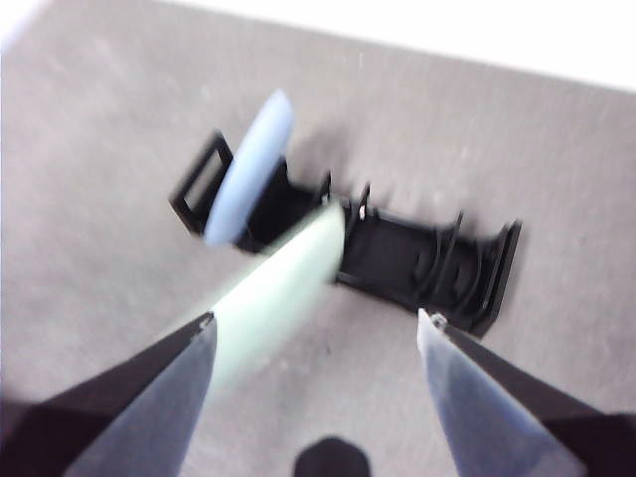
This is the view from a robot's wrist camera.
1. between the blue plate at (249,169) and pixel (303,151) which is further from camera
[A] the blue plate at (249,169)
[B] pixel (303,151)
[B] pixel (303,151)
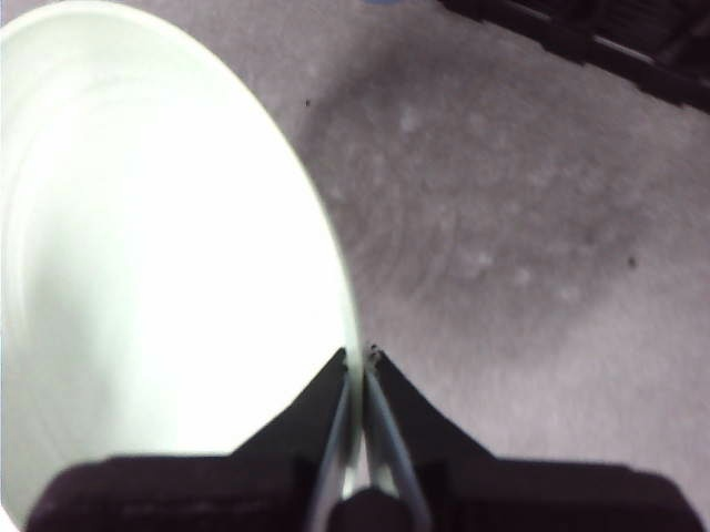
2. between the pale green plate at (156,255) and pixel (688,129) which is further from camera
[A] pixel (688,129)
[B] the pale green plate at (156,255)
[A] pixel (688,129)
